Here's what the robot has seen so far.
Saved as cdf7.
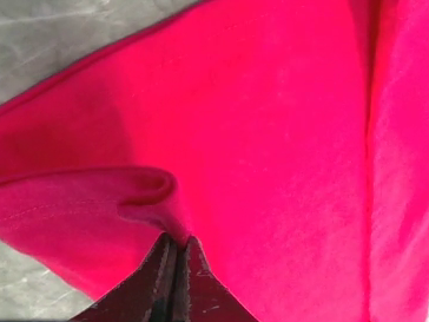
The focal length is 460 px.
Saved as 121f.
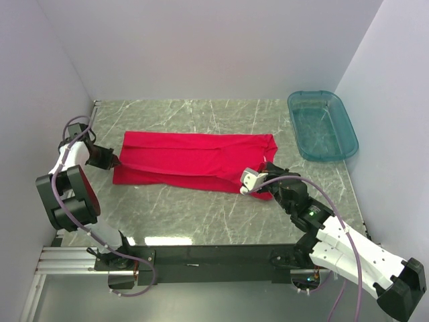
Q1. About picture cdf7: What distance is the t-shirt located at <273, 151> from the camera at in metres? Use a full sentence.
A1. The depth of the t-shirt located at <273, 151> is 0.239 meters.

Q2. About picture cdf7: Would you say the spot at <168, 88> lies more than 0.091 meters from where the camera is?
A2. yes

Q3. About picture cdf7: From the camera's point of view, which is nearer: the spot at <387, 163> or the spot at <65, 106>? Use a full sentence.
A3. For the spot at <387, 163> versus the spot at <65, 106>, closer to the camera is the spot at <65, 106>.

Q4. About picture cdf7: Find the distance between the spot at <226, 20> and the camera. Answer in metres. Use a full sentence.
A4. Relative to the camera, the spot at <226, 20> sits at a depth of 0.175 meters.

